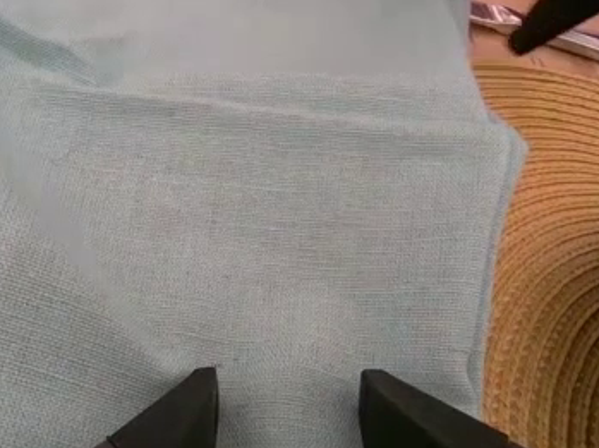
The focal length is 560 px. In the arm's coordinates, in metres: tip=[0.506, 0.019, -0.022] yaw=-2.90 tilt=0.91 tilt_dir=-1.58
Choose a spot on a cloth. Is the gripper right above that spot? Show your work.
Cloth: pixel (52, 194)
Spot straight below the gripper: (281, 408)
Gap right in the image ≈ -0.051 m
Gap up in the image ≈ 0.047 m
Image right, in the arm's axes = (cos(yaw), sin(yaw)) = (cos(-2.90), sin(-2.90)) = (-0.971, -0.239)
Image up, in the arm's axes = (-sin(yaw), cos(yaw)) = (0.239, -0.971)
Move = gap right × image right + gap up × image up = -0.051 × (-0.971, -0.239) + 0.047 × (0.239, -0.971) = (0.061, -0.033) m
Target = tip + move = (0.506, 0.019) + (0.061, -0.033) = (0.567, -0.014) m
Length of the move = √(0.061² + (-0.033)²) = 0.069 m
Lined up (within 0.02 m)? 0.069 ≥ 0.02, so no
